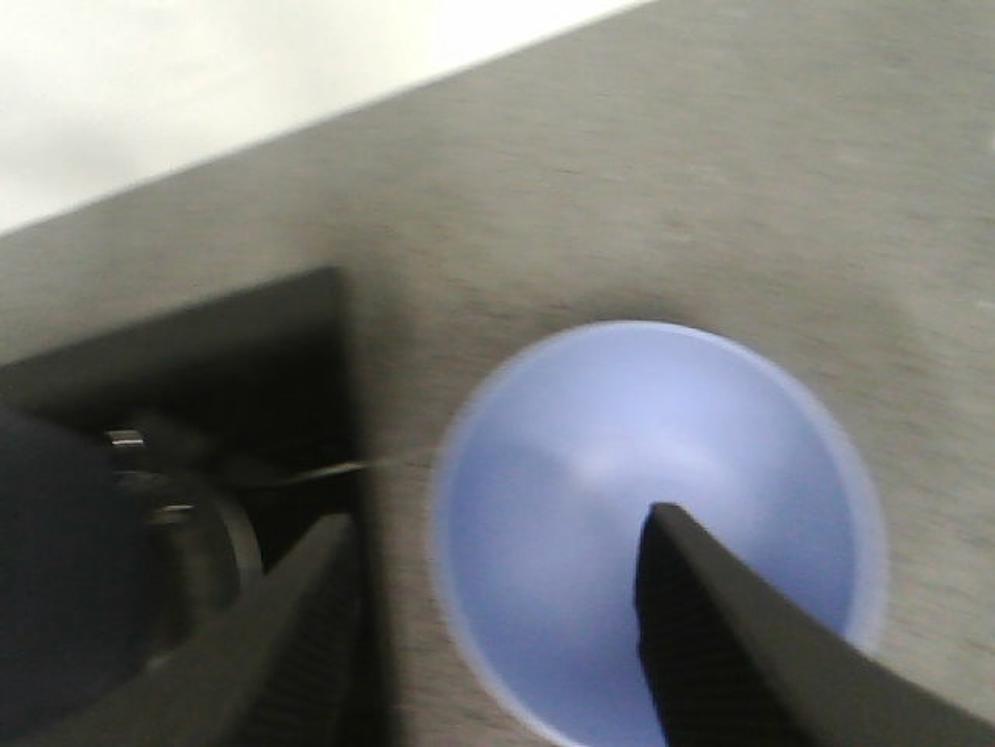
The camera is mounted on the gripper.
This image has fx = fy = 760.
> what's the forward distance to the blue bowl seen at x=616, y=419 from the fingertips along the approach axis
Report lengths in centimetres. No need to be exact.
About 20 cm.
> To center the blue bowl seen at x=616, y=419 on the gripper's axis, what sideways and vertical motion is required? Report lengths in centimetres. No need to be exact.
Right by 5 cm, down by 7 cm.
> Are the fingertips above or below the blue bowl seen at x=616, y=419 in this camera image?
Below.
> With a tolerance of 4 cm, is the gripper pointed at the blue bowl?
No.
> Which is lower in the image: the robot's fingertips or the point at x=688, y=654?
The point at x=688, y=654.
